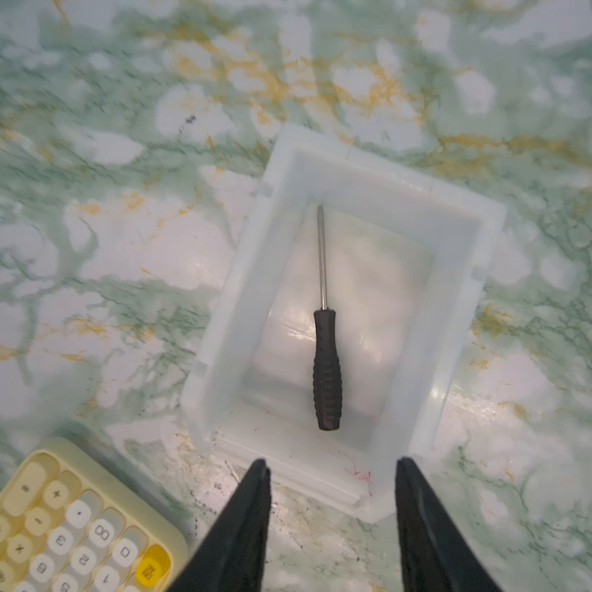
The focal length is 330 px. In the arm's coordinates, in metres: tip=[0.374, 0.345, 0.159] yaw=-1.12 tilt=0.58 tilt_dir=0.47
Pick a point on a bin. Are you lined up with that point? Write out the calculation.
Bin: pixel (462, 286)
Spot straight below the gripper: (322, 390)
Error right in the image ~ 0.069 m
Error up in the image ~ 0.059 m
Image right, in the arm's axes = (cos(yaw), sin(yaw)) = (cos(-1.12), sin(-1.12)) = (0.436, -0.900)
Image up, in the arm's axes = (-sin(yaw), cos(yaw)) = (0.900, 0.436)
Move = error right * image right + error up * image up = 0.069 * (0.436, -0.900) + 0.059 * (0.900, 0.436) = (0.083, -0.036) m
Target = tip + move = (0.374, 0.345) + (0.083, -0.036) = (0.457, 0.309) m
Length of the move = sqrt(0.083**2 + (-0.036)**2) = 0.090 m
Lined up (within 0.02 m)? 0.090 >= 0.02, so no
